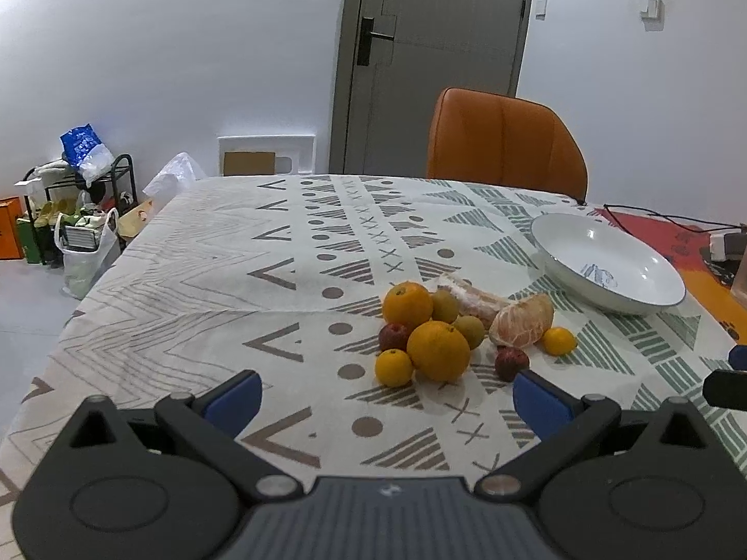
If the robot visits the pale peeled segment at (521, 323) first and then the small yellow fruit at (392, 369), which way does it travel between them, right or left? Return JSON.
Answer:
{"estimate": "left"}
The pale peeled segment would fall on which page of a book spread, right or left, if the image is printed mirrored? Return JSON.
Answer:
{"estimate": "left"}
